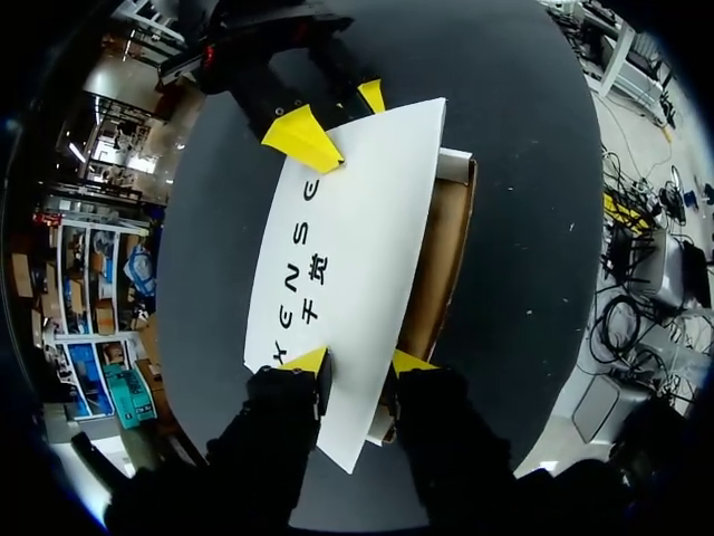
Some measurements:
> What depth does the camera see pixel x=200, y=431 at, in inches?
12.7 inches.
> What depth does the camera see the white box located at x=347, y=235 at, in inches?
4.5 inches.
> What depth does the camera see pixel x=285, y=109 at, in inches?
3.3 inches.
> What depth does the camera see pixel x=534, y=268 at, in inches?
5.1 inches.
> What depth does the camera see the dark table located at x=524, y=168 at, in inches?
5.2 inches.
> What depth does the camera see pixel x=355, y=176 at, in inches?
4.5 inches.
